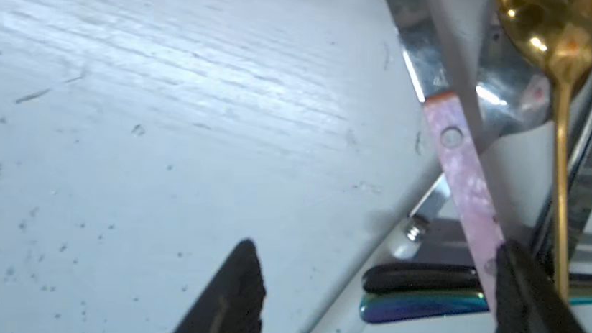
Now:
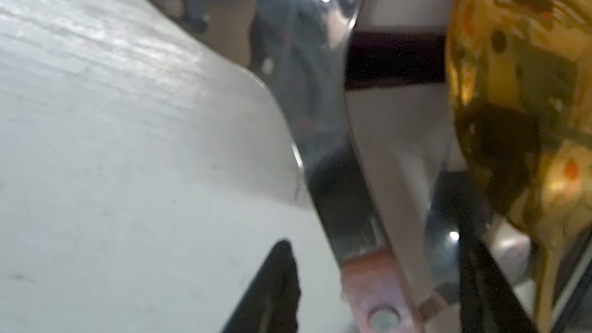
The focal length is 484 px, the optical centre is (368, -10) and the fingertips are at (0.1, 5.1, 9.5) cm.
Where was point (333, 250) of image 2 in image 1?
[418, 87]
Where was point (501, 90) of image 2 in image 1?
out of view
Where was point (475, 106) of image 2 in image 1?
[510, 2]
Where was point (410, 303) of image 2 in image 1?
[470, 127]
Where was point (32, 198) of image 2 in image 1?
[215, 66]
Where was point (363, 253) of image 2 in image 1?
[437, 91]
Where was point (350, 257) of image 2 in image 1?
[429, 94]
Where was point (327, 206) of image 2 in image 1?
[414, 53]
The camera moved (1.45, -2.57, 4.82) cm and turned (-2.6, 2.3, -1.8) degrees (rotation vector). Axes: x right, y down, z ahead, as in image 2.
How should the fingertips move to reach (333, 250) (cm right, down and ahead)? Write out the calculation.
In image 1: (418, 87)
Lens distortion: small
With the camera's turn undone = (418, 87) rotated by (2.6, -2.3, 1.8) degrees = (395, 65)
Shift in y = 65 - 250 = -185 px
Pixels from centre = 65 - (-10) = 75 px
Depth = (focal length × move down - pixels from centre × move ahead) / shift = (484 × (-2.57) - 75 × 4.82) / (-185) = (-1243.88 - 361.5) / (-185) = -1605.38 / (-185) = 8.7 cm
Right of the camera ≈ -0.6 cm
Down from the camera ≈ 4.3 cm
Offset = (right, down, depth) - fingertips = (-0.6, 4.3, 8.7) - (0.1, 5.1, 9.5) = (-0.7, -0.8, -0.8) cm
Between the fingers? maybe
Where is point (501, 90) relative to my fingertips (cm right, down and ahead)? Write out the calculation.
In image 1: out of view, so can't triangulate
Estimated depth ≈ 8.5 cm
Right of the camera ≈ 2.3 cm
Down from the camera ≈ 1.6 cm
Offset = (right, down, depth) - fingertips = (2.3, 1.6, 8.5) - (0.1, 5.1, 9.5) = (2.2, -3.5, -1.0) cm
Between the fingers? no
